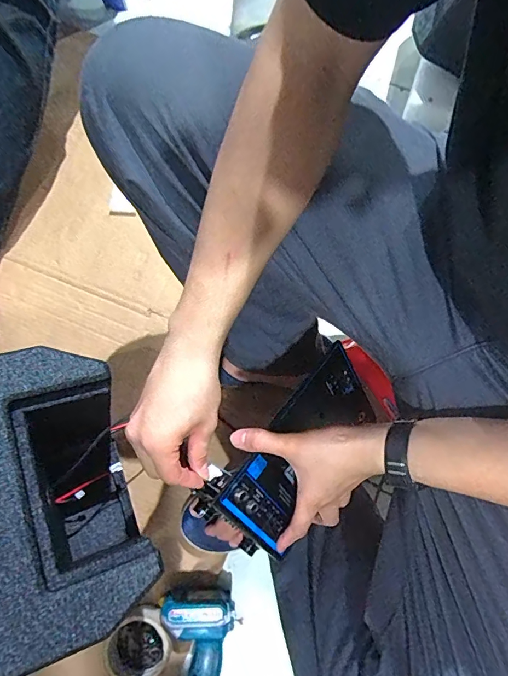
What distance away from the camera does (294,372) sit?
66.4 cm

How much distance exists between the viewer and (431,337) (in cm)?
39.5

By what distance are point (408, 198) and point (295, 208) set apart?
0.394 ft

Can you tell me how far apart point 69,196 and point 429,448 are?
793 mm

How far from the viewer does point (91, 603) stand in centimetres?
33.1

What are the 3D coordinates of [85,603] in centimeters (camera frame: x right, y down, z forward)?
(-12.9, 20.4, 33.0)

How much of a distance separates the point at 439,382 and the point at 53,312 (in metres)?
0.650

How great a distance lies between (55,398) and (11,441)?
0.049m

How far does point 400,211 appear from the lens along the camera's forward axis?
40.3 centimetres

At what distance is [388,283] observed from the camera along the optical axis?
40.6 cm

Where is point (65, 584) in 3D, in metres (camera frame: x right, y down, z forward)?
(-0.146, 0.192, 0.335)

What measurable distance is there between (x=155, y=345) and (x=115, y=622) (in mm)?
490

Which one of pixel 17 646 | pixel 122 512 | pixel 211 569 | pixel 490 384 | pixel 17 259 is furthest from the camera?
pixel 17 259

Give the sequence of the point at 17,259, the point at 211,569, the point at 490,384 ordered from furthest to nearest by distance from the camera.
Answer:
1. the point at 17,259
2. the point at 211,569
3. the point at 490,384

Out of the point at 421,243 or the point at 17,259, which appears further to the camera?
the point at 17,259

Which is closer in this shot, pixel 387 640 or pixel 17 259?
pixel 387 640

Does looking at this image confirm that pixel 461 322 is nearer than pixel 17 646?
No

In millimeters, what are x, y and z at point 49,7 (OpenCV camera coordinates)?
(-303, -492, 678)

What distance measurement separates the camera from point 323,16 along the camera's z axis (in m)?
0.280

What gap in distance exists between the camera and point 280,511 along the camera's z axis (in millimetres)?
457

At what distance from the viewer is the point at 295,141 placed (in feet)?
1.060

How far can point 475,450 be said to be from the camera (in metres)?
0.320

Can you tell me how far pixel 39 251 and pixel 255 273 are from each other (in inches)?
23.95
